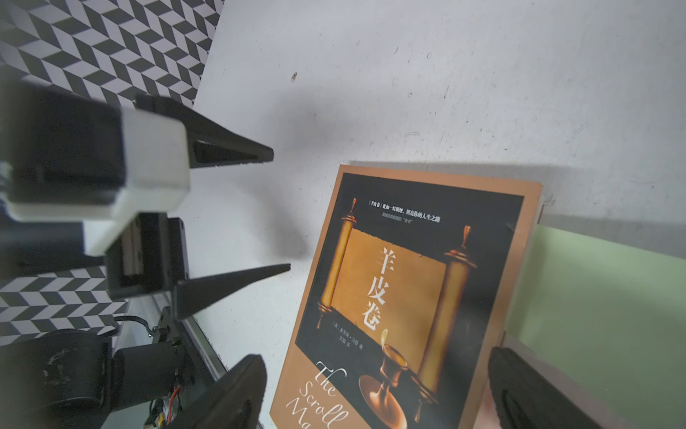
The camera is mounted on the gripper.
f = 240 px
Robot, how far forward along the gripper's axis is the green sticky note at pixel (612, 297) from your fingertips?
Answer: 0.018m
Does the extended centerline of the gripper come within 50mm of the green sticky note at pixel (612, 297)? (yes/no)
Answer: no
